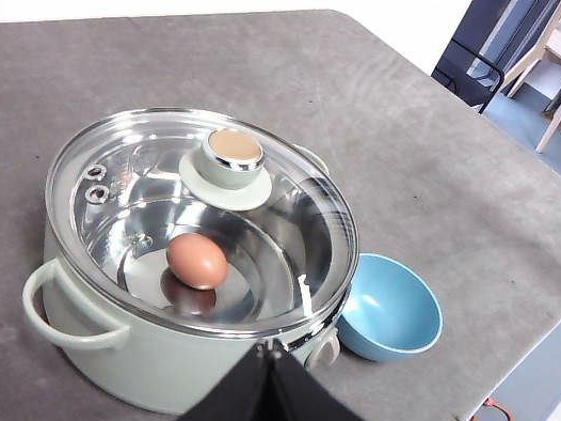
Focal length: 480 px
How much further along its pointing direction must the tool tip go to reach the level of the egg @ 194,261?
[A] 272 millimeters
[B] 150 millimeters
=> A
Checking alignment with the egg @ 194,261: does the arm go left or right?
[A] left
[B] right
=> A
